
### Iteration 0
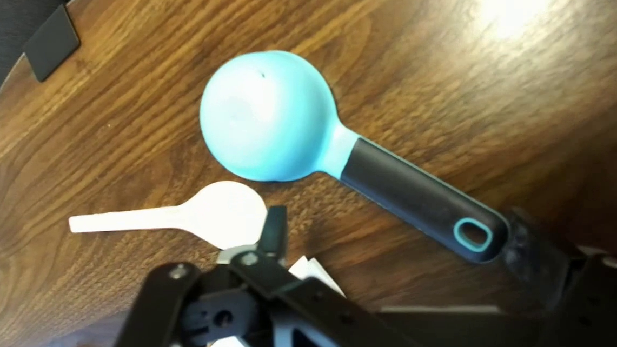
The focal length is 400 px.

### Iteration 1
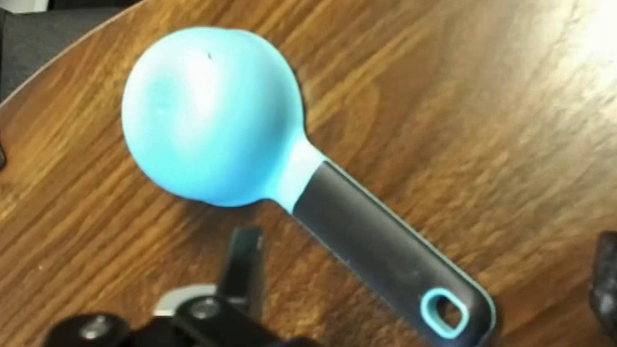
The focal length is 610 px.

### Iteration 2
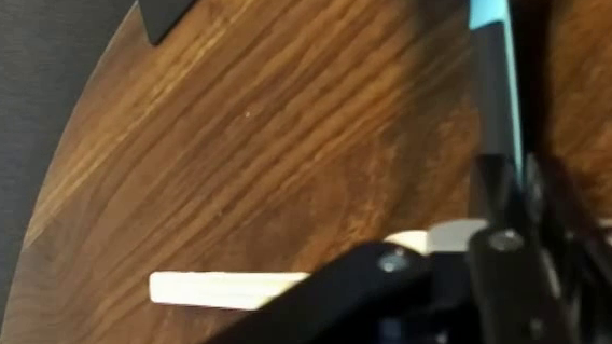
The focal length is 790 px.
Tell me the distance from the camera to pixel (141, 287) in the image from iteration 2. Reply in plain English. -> Pixel (141, 287) in the image from iteration 2 sits 0.327 meters from the camera.
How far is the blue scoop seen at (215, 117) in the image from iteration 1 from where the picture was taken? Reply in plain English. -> The blue scoop seen at (215, 117) in the image from iteration 1 lies at roughly 0.179 meters from the camera.
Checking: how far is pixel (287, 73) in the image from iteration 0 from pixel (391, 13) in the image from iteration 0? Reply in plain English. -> The Euclidean distance from pixel (287, 73) in the image from iteration 0 to pixel (391, 13) in the image from iteration 0 measures 0.050 meters.
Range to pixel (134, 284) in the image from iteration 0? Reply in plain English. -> Pixel (134, 284) in the image from iteration 0 has a depth from the camera of 0.266 meters.
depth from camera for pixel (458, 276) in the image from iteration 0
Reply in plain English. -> The picture puts pixel (458, 276) in the image from iteration 0 at a depth of 0.169 meters.
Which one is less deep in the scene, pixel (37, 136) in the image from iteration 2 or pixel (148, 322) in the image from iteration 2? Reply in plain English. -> In the comparison between pixel (37, 136) in the image from iteration 2 and pixel (148, 322) in the image from iteration 2, the closer to the camera is pixel (148, 322) in the image from iteration 2.
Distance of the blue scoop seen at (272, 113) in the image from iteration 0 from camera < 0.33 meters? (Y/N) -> Y.
